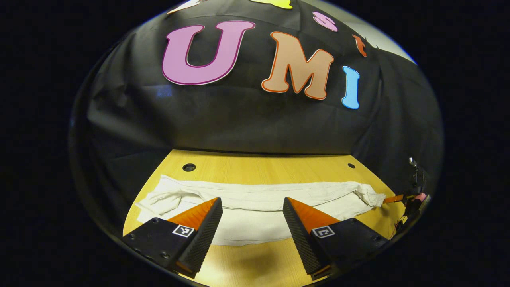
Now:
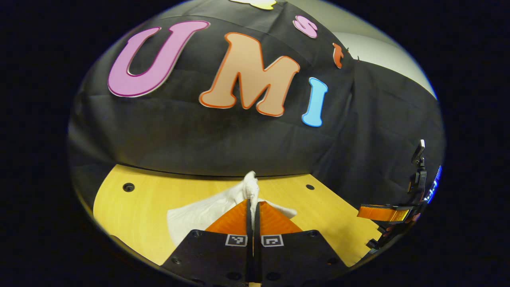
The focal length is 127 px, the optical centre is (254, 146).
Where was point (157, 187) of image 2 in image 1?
[217, 165]
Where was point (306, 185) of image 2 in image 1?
[348, 164]
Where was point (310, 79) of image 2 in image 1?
[344, 67]
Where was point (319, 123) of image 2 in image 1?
[357, 106]
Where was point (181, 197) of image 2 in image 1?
[242, 172]
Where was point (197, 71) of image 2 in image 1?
[254, 63]
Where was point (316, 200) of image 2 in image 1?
[358, 177]
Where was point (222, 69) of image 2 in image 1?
[274, 61]
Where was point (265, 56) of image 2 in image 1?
[305, 50]
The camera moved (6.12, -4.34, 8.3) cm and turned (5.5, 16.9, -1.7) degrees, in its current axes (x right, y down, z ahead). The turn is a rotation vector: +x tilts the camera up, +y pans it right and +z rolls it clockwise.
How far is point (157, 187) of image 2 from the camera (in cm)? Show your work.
Match in image 1: (217, 165)
Lens distortion: too large to triangulate
Depth ≈ 34.2 cm
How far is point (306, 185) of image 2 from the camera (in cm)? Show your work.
Match in image 1: (348, 164)
Lens distortion: too large to triangulate
Depth ≈ 60.4 cm
